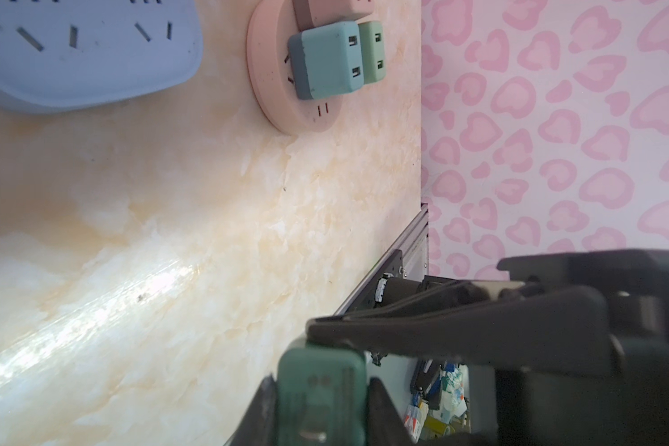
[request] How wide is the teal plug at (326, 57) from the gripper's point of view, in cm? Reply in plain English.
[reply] The real-world width of the teal plug at (326, 57) is close to 5.0 centimeters.
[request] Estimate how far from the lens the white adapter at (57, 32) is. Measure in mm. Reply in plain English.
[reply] Looking through the camera, the white adapter at (57, 32) is about 110 millimeters away.
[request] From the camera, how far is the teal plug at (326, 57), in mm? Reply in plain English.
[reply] Relative to the camera, the teal plug at (326, 57) sits at a depth of 203 millimeters.
